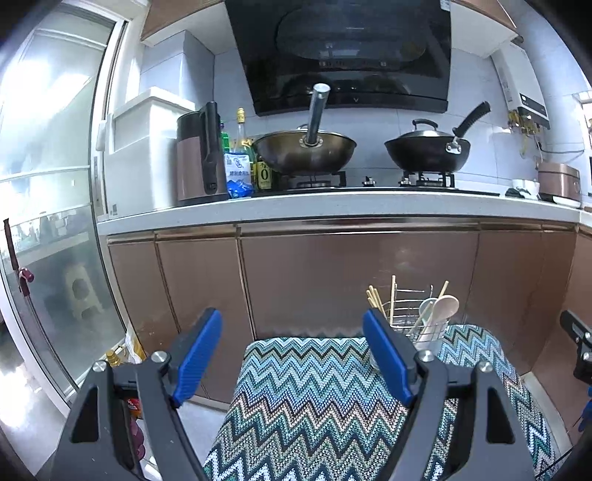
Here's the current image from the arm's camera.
[INFO] distance the spot at column 312, row 149 to the spot at column 285, row 325 (cm): 47
[INFO] straight-line distance the spot at column 265, row 264 to the spot at column 144, row 398 (cm): 46
[INFO] the spot at column 312, row 149 depth estimate (cm): 58
[INFO] the spot at column 231, row 416 camera distance (cm): 30
[INFO] camera range to the spot at column 144, row 398 (cm): 5
[INFO] range delta the spot at column 187, row 178 minus the spot at column 377, row 303 (cm): 15
[INFO] the spot at column 377, row 303 ↔ the spot at column 187, row 178 distance (cm): 53
